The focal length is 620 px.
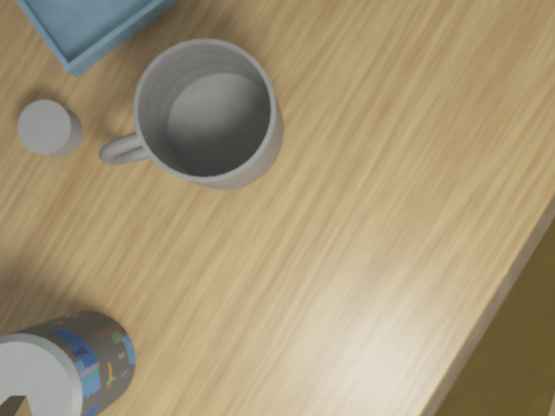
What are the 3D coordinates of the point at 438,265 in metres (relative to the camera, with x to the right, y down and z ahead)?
(0.118, 0.042, 0.449)

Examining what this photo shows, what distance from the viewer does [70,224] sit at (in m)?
0.471

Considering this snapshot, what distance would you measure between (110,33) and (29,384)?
0.819 feet

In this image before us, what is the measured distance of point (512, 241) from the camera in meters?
0.446

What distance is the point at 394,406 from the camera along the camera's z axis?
1.470 ft

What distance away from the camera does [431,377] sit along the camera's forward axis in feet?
1.465

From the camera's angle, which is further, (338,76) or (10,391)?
(338,76)

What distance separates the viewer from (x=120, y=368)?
42.5cm

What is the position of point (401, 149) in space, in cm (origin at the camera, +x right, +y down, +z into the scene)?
(9.1, -4.3, 45.4)

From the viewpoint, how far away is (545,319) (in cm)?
101.8

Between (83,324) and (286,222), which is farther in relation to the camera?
(286,222)

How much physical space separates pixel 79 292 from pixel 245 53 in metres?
0.222

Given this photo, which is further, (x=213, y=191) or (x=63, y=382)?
(x=213, y=191)

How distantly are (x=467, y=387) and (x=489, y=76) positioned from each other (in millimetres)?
879

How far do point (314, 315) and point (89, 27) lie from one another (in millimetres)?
273

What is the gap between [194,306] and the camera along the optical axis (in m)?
0.462

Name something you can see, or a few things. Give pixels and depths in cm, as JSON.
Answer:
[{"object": "mug", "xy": [204, 117], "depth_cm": 46.2}, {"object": "cylinder", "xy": [50, 129], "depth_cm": 45.2}, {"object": "can", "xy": [51, 375], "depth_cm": 35.6}]

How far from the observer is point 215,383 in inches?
18.06
